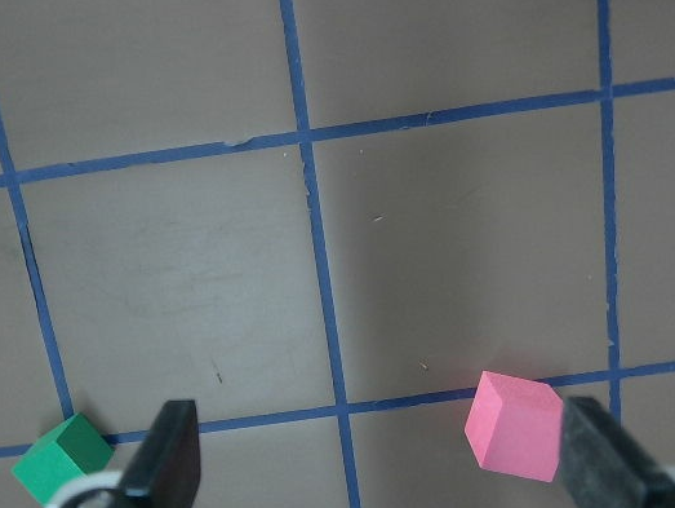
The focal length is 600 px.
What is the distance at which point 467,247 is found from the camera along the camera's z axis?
0.49 metres

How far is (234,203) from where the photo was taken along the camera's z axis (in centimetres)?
48.4

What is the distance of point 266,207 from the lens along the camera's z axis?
48.5 centimetres

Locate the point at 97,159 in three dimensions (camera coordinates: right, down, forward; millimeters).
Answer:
(-189, -74, 476)

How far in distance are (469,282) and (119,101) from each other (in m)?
0.31

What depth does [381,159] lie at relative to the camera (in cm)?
47.8

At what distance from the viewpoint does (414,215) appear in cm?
48.7

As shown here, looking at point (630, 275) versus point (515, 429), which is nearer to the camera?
point (515, 429)

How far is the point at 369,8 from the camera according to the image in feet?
1.49

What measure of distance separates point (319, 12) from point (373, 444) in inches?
14.14

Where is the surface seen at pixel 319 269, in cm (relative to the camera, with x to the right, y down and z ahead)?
(-1.5, 1.3, 49.6)

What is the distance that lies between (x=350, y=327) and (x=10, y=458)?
1.058 feet

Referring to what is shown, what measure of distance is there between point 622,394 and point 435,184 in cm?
24.9

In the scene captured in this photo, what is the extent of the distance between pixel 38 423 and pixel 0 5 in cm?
34.0

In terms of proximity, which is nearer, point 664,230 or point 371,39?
point 371,39

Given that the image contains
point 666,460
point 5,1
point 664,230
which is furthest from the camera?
point 666,460

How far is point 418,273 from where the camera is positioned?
1.633 ft

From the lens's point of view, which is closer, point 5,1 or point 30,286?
point 5,1

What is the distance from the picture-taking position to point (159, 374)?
1.687ft

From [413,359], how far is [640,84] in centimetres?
28.2

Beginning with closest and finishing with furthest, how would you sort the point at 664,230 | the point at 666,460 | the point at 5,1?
the point at 5,1 → the point at 664,230 → the point at 666,460

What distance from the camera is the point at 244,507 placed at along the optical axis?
21.35 inches

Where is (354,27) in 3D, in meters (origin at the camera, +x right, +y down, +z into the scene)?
(0.013, -0.170, 0.457)
